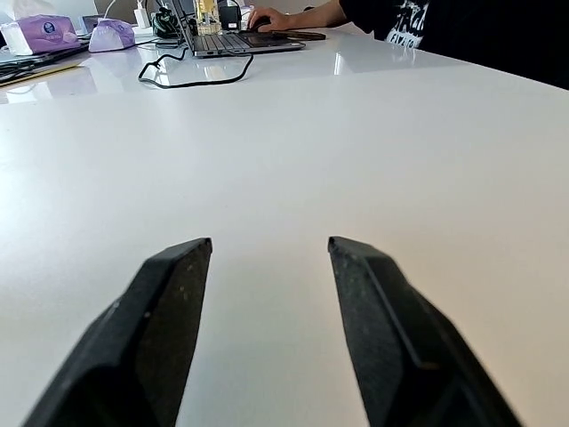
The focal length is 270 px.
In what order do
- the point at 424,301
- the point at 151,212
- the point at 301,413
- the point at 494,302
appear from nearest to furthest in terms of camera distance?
the point at 424,301 < the point at 301,413 < the point at 494,302 < the point at 151,212

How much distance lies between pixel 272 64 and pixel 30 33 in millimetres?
529

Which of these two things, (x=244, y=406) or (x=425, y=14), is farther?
(x=425, y=14)

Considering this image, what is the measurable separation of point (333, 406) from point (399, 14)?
910 mm

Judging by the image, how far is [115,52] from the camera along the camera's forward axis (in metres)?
0.649

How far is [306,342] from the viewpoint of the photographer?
0.329 feet

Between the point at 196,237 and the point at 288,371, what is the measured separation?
3.24 inches

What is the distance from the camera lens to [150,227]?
0.150 meters

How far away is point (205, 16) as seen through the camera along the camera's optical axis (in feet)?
2.631

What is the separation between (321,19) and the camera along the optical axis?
32.42 inches

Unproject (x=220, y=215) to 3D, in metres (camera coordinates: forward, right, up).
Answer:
(0.157, -0.034, 0.008)

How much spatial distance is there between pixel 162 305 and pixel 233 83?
0.384m

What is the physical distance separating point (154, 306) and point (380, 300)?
0.051 meters

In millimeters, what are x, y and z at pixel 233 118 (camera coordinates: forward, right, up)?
(269, -46, 109)

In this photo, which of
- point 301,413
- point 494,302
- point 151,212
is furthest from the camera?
point 151,212

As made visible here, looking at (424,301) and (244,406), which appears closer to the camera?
(424,301)

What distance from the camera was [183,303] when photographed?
74 mm

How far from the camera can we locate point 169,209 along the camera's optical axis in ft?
0.531

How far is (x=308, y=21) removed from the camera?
0.828m

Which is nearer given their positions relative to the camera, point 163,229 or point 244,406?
point 244,406

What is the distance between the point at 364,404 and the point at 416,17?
863 mm

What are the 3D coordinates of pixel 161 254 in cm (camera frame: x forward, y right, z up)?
(7.8, -3.4, -0.8)

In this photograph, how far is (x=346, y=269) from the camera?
8.3 centimetres
